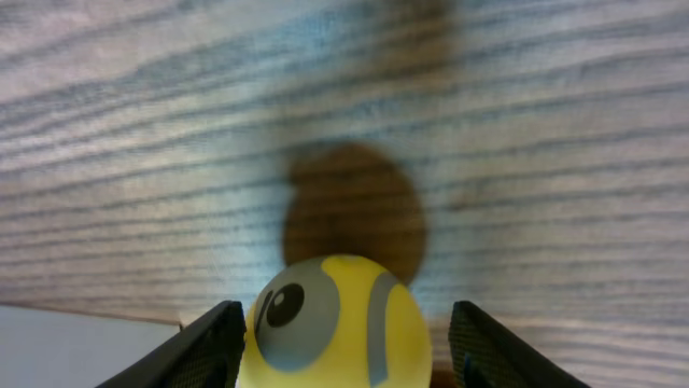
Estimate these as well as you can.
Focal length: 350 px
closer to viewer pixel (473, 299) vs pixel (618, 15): pixel (618, 15)
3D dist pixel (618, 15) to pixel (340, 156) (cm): 7.8
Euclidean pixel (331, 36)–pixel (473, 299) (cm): 10.4
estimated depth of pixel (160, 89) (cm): 10.5
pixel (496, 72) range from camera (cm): 9.2
